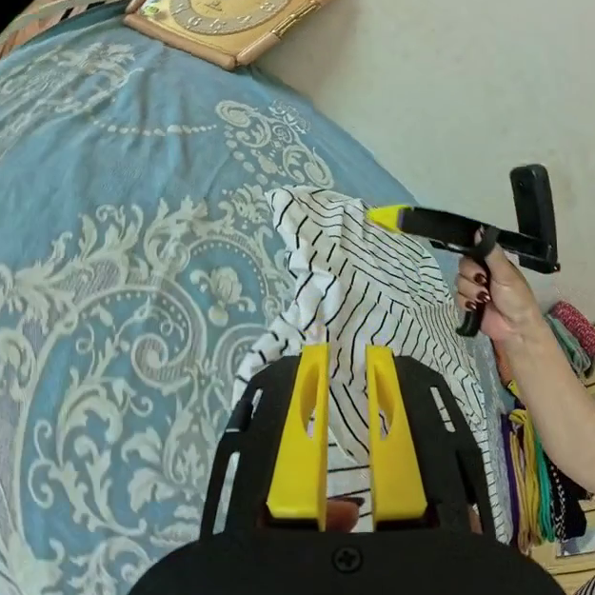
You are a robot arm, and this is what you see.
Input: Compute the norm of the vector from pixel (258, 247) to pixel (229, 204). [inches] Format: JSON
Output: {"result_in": 2.6}
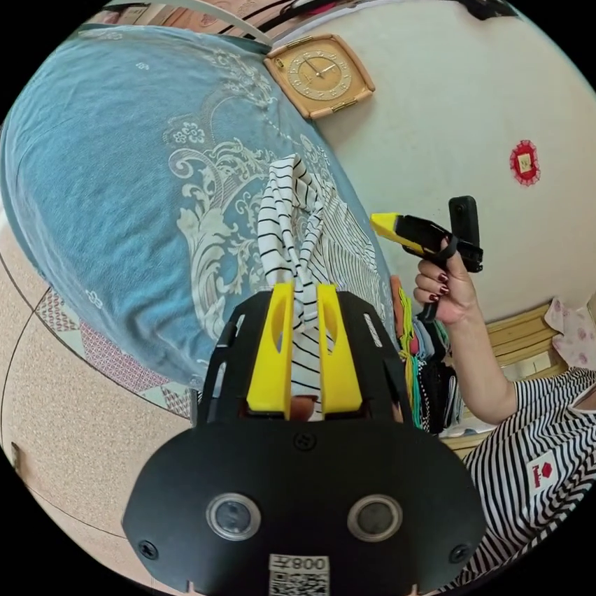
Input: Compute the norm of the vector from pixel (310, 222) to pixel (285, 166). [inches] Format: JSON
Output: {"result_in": 5.5}
